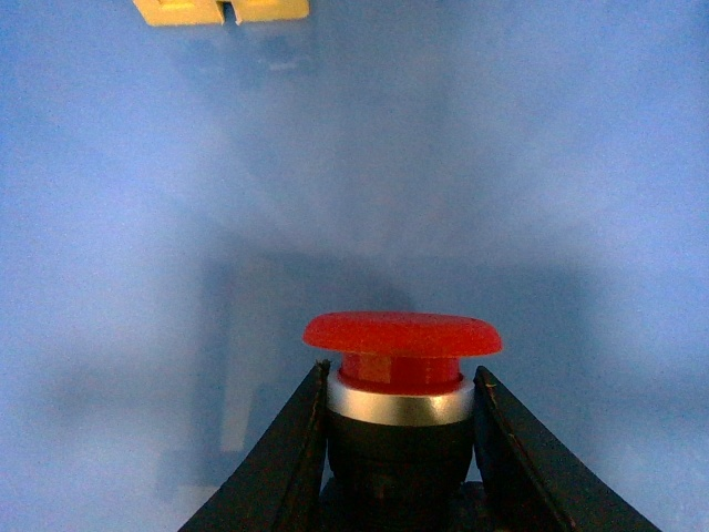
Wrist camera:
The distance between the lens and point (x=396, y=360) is 0.082 m.
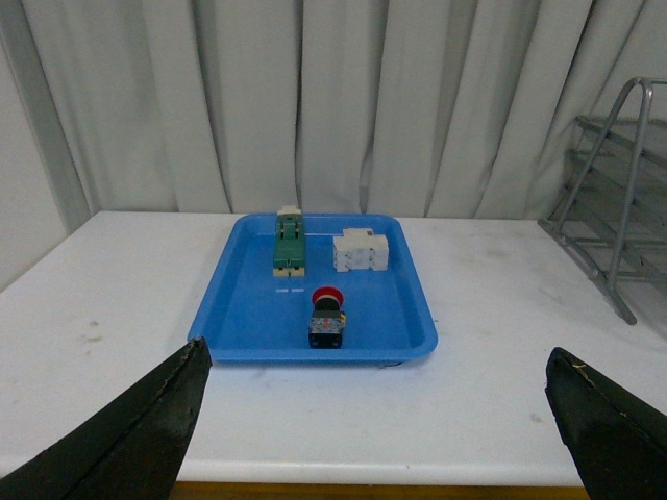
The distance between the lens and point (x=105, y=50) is 0.591 m.
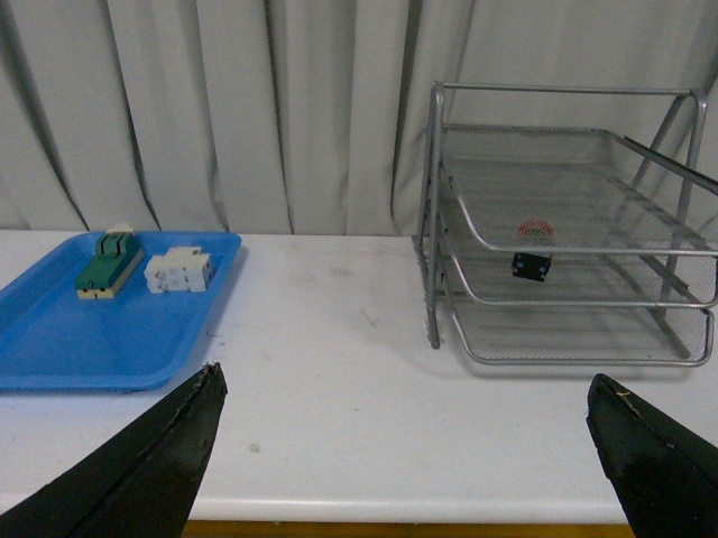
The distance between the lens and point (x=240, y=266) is 0.656 m.
